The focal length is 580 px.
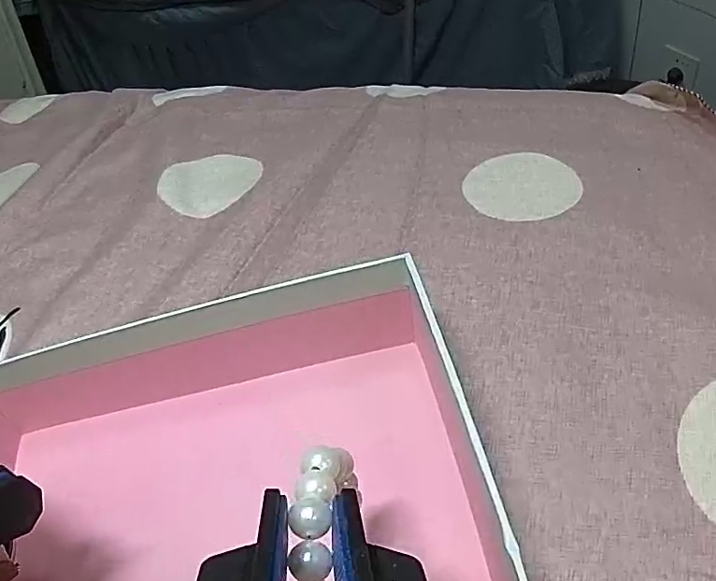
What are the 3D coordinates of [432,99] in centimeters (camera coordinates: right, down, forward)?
(5.8, -14.5, 41.8)

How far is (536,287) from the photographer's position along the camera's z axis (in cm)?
25.8

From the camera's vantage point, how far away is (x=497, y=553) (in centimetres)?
14.7

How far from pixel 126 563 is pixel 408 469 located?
114mm

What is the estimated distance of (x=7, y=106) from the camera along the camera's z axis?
52.1 centimetres

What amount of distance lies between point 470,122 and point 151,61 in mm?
1067

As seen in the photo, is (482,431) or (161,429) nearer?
(482,431)

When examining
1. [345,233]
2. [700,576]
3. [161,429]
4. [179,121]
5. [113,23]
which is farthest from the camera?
[113,23]

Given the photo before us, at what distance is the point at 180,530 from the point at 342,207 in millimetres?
196

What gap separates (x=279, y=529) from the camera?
3.96 inches

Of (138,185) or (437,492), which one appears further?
(138,185)

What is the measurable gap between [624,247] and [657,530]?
146 mm

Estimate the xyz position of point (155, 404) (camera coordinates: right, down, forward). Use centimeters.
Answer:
(-9.0, 5.0, 24.0)

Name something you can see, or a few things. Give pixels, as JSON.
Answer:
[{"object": "pearl bracelet", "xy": [317, 549]}]

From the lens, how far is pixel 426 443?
0.21 meters

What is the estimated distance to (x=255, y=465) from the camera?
21.3cm

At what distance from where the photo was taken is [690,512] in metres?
0.17

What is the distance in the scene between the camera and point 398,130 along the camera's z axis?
38.2 centimetres
